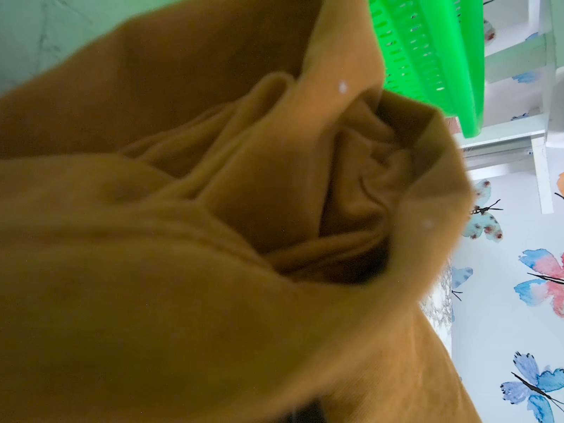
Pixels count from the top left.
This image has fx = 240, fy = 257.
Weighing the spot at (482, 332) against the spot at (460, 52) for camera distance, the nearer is the spot at (460, 52).
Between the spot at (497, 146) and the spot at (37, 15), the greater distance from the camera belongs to the spot at (497, 146).
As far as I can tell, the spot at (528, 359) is 52.9 cm from the camera.
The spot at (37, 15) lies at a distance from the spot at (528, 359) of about 85.9 cm.
